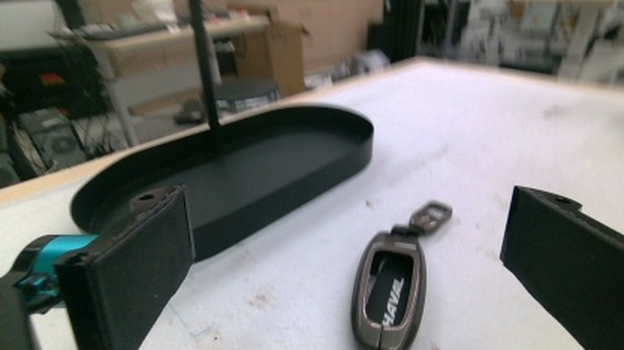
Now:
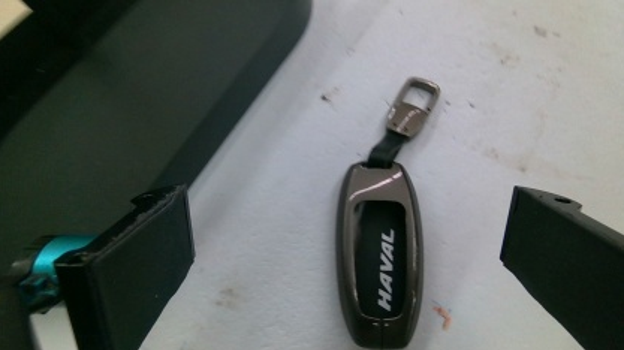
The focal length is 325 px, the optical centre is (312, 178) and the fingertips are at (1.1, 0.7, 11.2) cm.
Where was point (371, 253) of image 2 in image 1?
[383, 290]
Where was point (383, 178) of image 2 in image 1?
[401, 241]
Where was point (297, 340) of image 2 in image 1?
[305, 344]
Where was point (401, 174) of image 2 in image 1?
[415, 244]
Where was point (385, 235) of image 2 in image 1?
[396, 280]
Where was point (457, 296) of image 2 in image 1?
[454, 345]
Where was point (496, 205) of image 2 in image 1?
[492, 287]
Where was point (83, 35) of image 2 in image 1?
[224, 148]
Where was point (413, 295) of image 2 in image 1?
[411, 316]
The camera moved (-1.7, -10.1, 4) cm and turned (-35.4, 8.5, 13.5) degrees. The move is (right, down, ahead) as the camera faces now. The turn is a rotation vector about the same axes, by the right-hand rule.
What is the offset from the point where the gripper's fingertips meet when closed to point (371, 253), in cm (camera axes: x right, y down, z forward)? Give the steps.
In image 1: (383, 290)
Lens distortion: small
Corrected for the turn = (383, 290) rotated by (35.4, -8.5, -13.5) degrees = (332, 70)
Disparity in y = 70 - 253 = -183 px
Pixels from centre = 70 - 178 = -108 px
Depth = (focal length * move down - pixels from centre * move ahead) / disparity = (325 * (-10.1) - (-108) * 4) / (-183) = (-3282.5 - (-432)) / (-183) = -2850.5 / (-183) = 15.6 cm
Right of the camera = (x - centre x) * depth / focal length = (371 - 312) * 15.6 / 325 = 2.8 cm
Down from the camera = (y - centre y) * depth / focal length = (253 - 178) * 15.6 / 325 = 3.6 cm
From the fingertips = (right, down, depth) - fingertips = (2.8, 3.6, 15.6) - (1.1, 0.7, 11.2) = (1.7, 2.9, 4.4) cm
Is that point where the fingertips would close? no
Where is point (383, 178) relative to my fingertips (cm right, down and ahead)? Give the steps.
In image 1: (401, 241)
Lens distortion: small
Corrected for the turn = (401, 241) rotated by (35.4, -8.5, -13.5) degrees = (343, 14)
Disparity in y = 14 - 178 = -164 px
Pixels from centre = 14 - 178 = -164 px
Depth = (focal length * move down - pixels from centre * move ahead) / disparity = (325 * (-10.1) - (-164) * 4) / (-164) = (-3282.5 - (-656)) / (-164) = -2626.5 / (-164) = 16.0 cm
Right of the camera = (x - centre x) * depth / focal length = (383 - 312) * 16.0 / 325 = 3.5 cm
Down from the camera = (y - centre y) * depth / focal length = (178 - 178) * 16.0 / 325 = 0.0 cm
From the fingertips = (right, down, depth) - fingertips = (3.5, 0.0, 16.0) - (1.1, 0.7, 11.2) = (2.4, -0.7, 4.8) cm
Is that point where the fingertips would close? no
